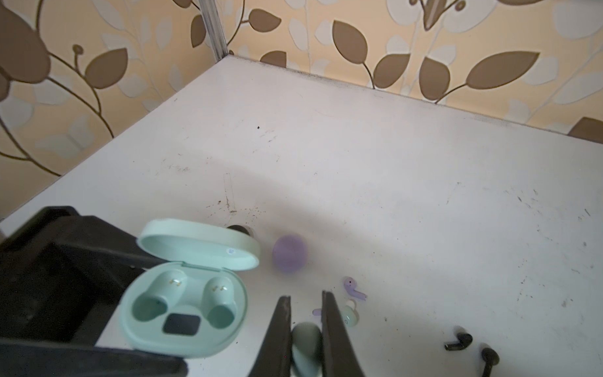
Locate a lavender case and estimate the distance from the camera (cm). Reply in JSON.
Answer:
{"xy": [288, 253], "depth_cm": 31.1}

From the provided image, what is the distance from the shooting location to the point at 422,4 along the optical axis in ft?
1.439

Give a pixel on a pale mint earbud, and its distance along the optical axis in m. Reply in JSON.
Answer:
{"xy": [305, 348], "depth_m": 0.079}

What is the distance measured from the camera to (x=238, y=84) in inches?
23.65

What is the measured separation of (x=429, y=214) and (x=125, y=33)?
72.9 cm

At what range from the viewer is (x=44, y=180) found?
464 mm

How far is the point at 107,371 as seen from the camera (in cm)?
9.4

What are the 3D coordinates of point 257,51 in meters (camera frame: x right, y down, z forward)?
(-0.136, -0.405, 0.685)

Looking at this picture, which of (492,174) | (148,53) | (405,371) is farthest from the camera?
(148,53)

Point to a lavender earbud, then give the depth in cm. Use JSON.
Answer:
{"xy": [353, 289], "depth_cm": 29.8}

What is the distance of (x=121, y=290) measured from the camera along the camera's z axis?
14.9cm

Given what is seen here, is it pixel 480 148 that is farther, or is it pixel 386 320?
pixel 480 148

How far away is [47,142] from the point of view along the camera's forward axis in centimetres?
44.9

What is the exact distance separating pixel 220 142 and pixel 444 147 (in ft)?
1.532

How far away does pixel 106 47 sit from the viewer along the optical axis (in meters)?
0.480

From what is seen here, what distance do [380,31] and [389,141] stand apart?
0.255m

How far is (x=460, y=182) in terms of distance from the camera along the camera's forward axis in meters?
0.396

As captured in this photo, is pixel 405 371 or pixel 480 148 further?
pixel 480 148

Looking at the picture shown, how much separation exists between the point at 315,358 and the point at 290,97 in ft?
1.820

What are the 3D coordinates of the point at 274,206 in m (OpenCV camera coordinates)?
(-0.044, 0.028, 0.377)
